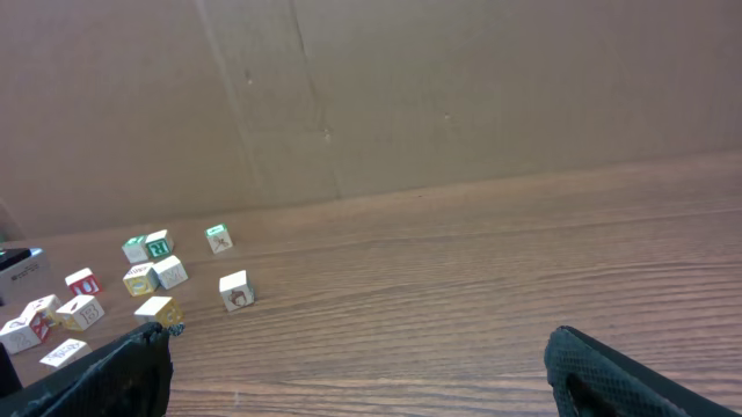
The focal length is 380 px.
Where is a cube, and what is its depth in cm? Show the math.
Pixel: (235, 289)
Edges: (230, 274), (242, 306)
Size in the image = √((242 − 230)² + (306 − 274)²) = 34 px
Physical size ≈ 3.8 cm
Distance from the camera = focal length × physical size ÷ size in the image = 380 × 3.8 ÷ 34 = 42.5 cm
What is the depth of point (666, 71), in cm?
50.0
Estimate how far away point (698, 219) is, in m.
0.404
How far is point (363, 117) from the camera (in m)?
0.588
